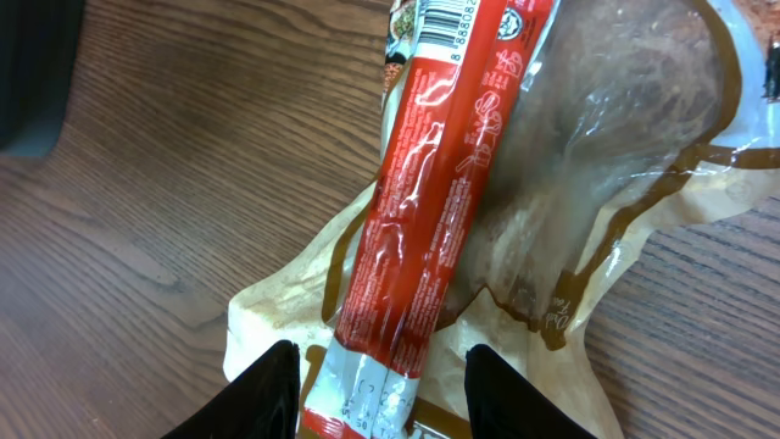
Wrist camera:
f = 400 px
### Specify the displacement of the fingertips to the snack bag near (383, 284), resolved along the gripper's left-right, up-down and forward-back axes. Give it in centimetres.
Go 0.1 cm to the left, 0.9 cm up and 2.0 cm forward.

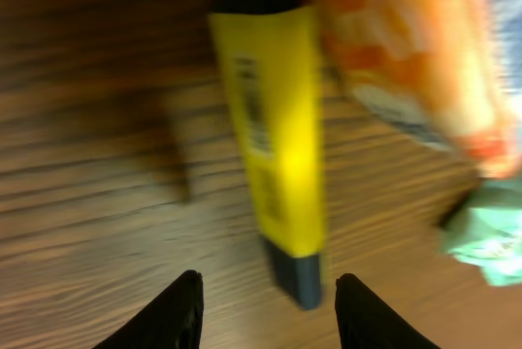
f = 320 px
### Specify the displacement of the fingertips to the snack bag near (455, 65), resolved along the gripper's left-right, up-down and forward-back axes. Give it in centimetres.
Go 3.1 cm to the right, 6.6 cm up and 1.7 cm back.

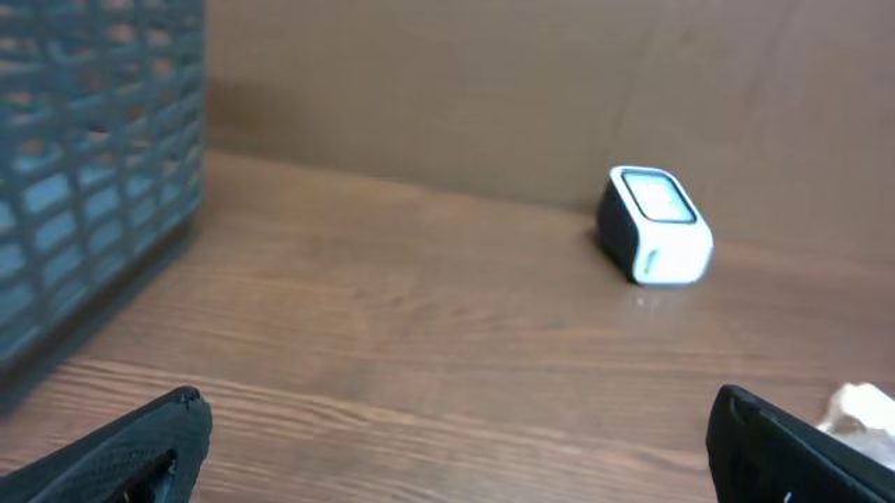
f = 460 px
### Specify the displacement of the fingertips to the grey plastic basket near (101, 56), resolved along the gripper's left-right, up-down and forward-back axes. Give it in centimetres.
Go 19.5 cm to the left, 6.0 cm up and 20.2 cm forward.

